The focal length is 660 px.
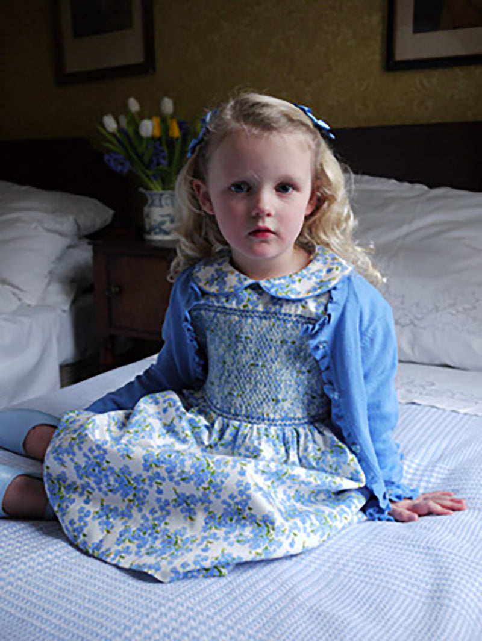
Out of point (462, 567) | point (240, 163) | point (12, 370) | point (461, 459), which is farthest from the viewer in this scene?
point (12, 370)

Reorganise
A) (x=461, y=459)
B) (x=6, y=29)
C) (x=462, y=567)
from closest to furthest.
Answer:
(x=462, y=567), (x=461, y=459), (x=6, y=29)

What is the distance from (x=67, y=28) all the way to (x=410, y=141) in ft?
5.49

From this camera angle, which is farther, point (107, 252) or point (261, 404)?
point (107, 252)

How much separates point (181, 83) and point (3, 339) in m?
1.26

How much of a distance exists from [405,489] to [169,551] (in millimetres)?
391

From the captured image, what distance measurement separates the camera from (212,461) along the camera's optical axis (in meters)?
0.88

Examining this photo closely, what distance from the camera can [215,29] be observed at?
8.29 ft

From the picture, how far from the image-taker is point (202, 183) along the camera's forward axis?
1089 millimetres

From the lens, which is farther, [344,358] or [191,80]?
[191,80]

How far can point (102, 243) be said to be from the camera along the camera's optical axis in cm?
235

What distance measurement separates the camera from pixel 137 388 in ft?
3.81

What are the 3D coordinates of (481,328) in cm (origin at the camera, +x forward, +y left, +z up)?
(152, -56, -2)

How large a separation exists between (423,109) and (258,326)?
4.78 ft

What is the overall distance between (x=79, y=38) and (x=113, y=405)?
88.7 inches

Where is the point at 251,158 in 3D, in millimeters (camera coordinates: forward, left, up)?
(942, -15, 232)

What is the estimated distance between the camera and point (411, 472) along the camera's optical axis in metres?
1.12

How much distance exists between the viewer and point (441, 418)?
130 centimetres

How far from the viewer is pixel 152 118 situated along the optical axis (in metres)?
2.53

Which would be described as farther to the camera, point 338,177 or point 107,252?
point 107,252

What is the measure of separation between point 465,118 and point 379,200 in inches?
18.9

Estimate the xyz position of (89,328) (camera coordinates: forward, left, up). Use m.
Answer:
(2.56, 0.59, -0.03)

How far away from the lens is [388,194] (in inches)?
75.2
